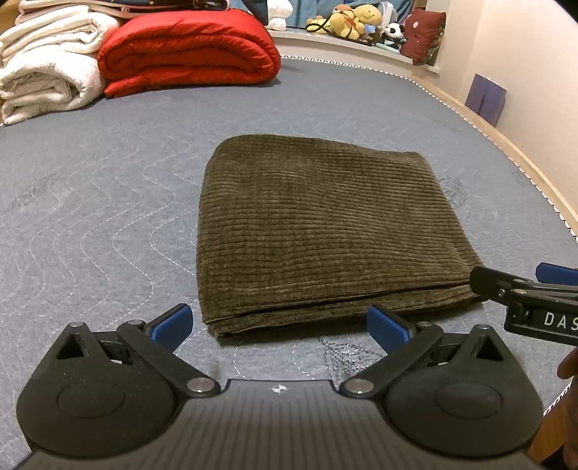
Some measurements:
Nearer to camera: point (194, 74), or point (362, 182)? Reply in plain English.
Point (362, 182), I think.

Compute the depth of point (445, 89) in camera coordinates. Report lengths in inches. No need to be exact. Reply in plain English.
It's 49 in away.

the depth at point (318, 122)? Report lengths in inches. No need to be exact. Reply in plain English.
Looks like 23 in.

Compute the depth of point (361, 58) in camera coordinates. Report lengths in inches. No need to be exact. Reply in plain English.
Around 46 in.

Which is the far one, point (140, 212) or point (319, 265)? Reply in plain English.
That's point (140, 212).

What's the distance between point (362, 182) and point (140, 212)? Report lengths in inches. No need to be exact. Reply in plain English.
~12 in

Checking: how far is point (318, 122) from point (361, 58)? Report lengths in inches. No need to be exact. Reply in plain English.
They're about 38 in apart.

